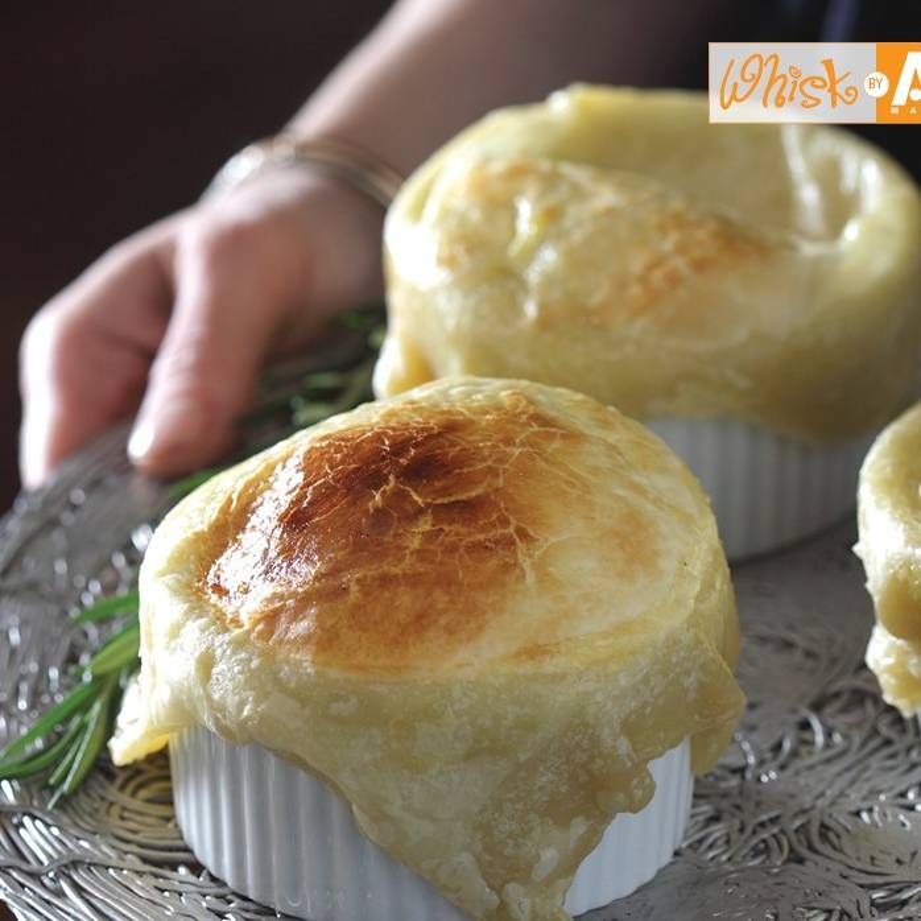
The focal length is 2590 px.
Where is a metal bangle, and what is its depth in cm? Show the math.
Pixel: (313, 158)
Endpoints: (228, 161), (400, 177)
Apparent size = sqrt((400 - 228)**2 + (177 - 161)**2) = 173 px
Actual size ~ 5.0 cm
Distance = focal length * actual size / apparent size = 2590 * 5.0 / 173 = 74.9 cm
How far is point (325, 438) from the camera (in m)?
0.518
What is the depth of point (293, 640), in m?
0.485
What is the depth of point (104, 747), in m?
0.544
